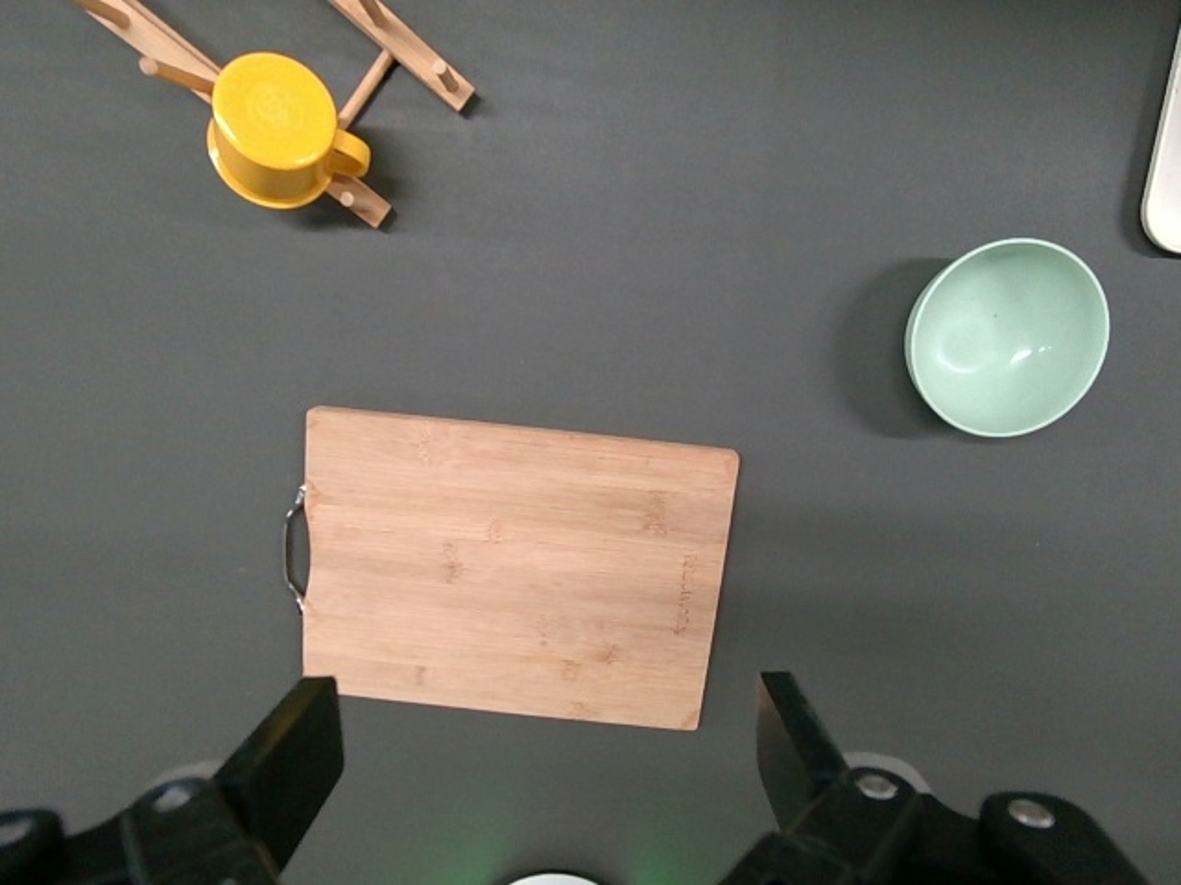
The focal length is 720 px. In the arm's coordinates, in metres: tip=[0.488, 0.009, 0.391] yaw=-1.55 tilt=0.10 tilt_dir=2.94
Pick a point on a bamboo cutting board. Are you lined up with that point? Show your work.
Bamboo cutting board: at (506, 570)
Going straight down, the gripper lands at: (593, 438)
Error right in the picture ≈ -0.071 m
Error up in the picture ≈ -0.105 m
Picture right, in the arm's axes = (cos(yaw), sin(yaw)) = (cos(-1.55), sin(-1.55)) = (0.021, -1.000)
Picture up, in the arm's axes = (-sin(yaw), cos(yaw)) = (1.000, 0.021)
Move = error right × picture right + error up × picture up = -0.071 × (0.021, -1.000) + (-0.105) × (1.000, 0.021) = (-0.106, 0.069) m
Goal = tip + move = (0.488, 0.009) + (-0.106, 0.069) = (0.382, 0.078) m
Length of the move = √((-0.106)² + 0.069²) = 0.126 m
Lined up (within 0.02 m)? 0.126 ≥ 0.02, so no
